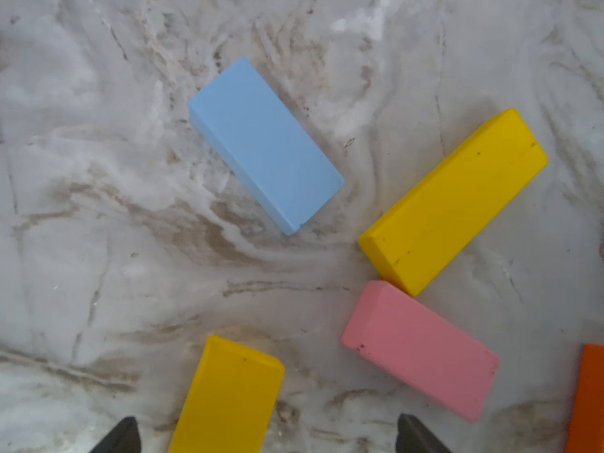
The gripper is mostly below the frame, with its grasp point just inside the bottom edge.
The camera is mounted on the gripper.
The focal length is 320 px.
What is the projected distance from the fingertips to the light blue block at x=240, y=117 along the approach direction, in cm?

6.4

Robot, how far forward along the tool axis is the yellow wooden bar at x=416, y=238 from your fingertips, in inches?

2.2

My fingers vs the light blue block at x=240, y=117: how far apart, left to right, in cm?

left 1.2

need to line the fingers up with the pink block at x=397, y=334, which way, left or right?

right

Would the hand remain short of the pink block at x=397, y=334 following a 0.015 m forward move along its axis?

Yep

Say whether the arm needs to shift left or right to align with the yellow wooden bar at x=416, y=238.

right

